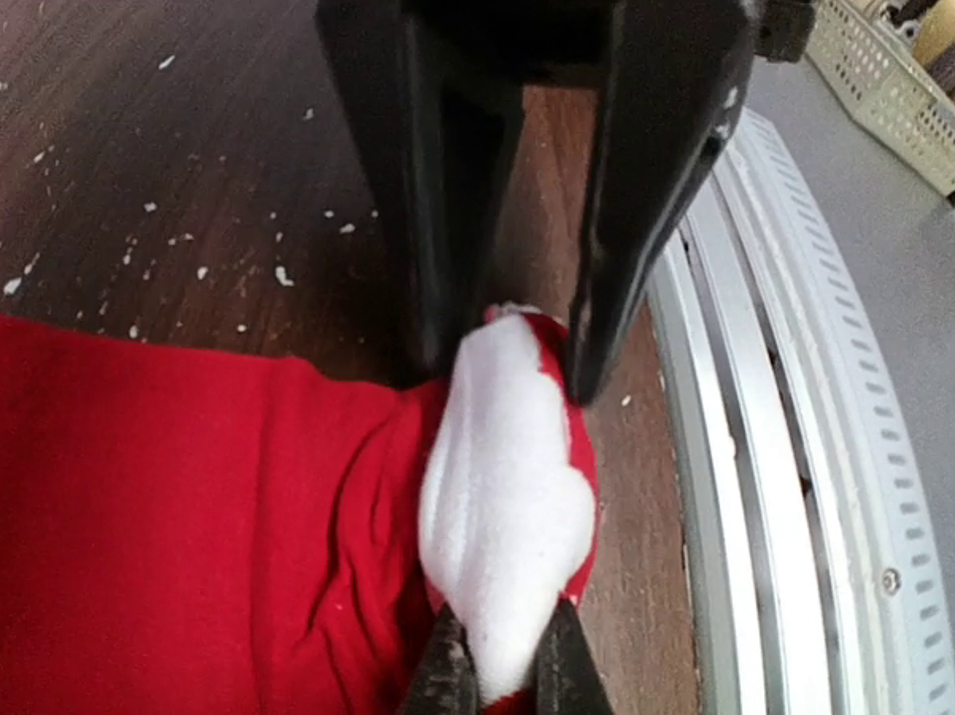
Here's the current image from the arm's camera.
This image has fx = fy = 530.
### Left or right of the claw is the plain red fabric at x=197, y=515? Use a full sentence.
The plain red fabric at x=197, y=515 lies to the gripper's left.

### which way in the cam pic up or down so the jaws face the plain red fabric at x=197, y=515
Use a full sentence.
For pointing at the plain red fabric at x=197, y=515, the required shift in the wrist image is up.

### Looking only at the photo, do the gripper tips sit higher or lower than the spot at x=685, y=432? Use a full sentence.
In the photo, the gripper tips appear lower than the spot at x=685, y=432.

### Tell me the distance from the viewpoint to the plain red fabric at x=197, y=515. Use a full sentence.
Measured from the camera, the plain red fabric at x=197, y=515 is 8.9 cm away.

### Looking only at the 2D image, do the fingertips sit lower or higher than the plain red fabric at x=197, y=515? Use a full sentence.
The fingertips are lower in the 2D image.

